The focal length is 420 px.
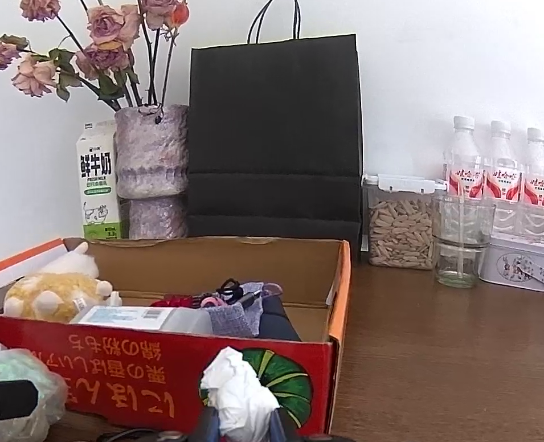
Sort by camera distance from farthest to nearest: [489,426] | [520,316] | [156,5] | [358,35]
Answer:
1. [358,35]
2. [156,5]
3. [520,316]
4. [489,426]

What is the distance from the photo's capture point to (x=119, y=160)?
650mm

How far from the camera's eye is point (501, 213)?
0.569 meters

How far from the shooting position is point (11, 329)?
219mm

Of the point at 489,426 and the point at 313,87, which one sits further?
the point at 313,87

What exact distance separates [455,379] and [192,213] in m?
0.454

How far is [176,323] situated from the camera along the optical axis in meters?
0.217

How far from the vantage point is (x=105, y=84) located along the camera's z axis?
0.630 metres

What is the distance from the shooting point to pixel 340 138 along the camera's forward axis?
21.89 inches

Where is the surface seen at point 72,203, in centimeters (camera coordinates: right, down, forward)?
(-41.5, -5.2, 82.3)

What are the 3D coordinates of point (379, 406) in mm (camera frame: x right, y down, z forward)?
(71, 116, 247)

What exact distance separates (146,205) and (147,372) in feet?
1.583

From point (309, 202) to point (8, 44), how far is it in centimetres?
57.7

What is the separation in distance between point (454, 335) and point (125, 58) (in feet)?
1.793

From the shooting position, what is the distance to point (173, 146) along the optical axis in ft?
2.103

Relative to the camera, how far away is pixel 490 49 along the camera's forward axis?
0.580 metres

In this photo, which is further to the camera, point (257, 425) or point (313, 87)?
point (313, 87)

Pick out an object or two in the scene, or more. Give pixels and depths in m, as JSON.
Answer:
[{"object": "crumpled white tissue", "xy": [244, 401], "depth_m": 0.118}, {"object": "jar", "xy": [401, 230], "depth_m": 0.563}, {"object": "red cardboard box", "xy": [129, 368], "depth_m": 0.207}, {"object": "crumpled shiny plastic bag", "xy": [47, 390], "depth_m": 0.192}]
